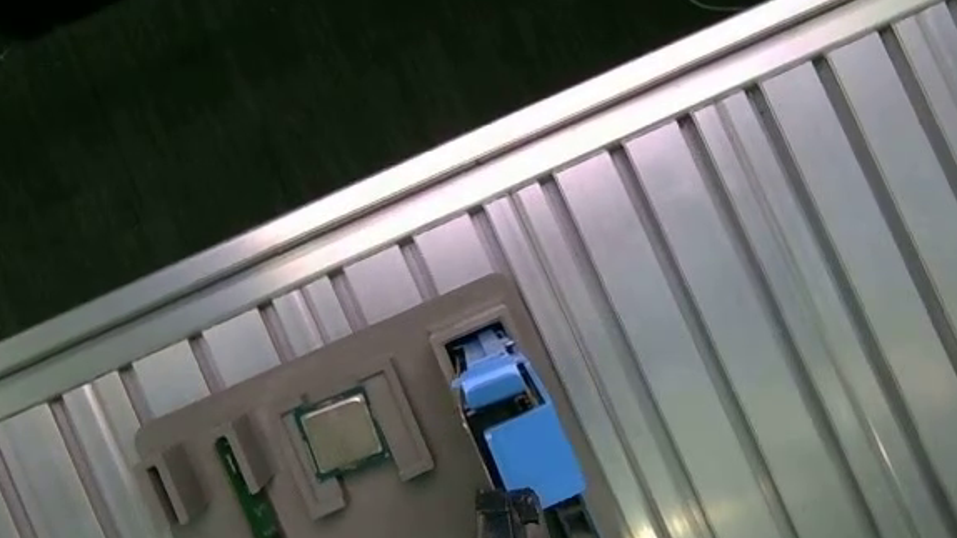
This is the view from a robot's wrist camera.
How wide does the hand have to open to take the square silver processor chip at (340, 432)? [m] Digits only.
0.033

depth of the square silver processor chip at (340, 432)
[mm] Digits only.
316

